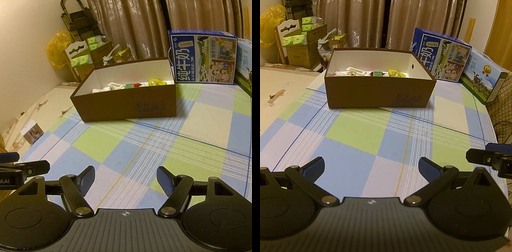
Does the point at (281, 57) appear deeper in the image than the point at (268, 128)?
(A) No
(B) Yes
(B)
In the actual world, the checked cloth located at (356, 136) is how far from the point at (281, 57)?
(A) 54.4 inches
(B) 33.4 inches
(C) 20.5 inches
(D) 88.5 inches
(A)
Report the depth value at the box located at (379, 93).
(A) 27.4 inches
(B) 16.7 inches
(C) 10.2 inches
(B)
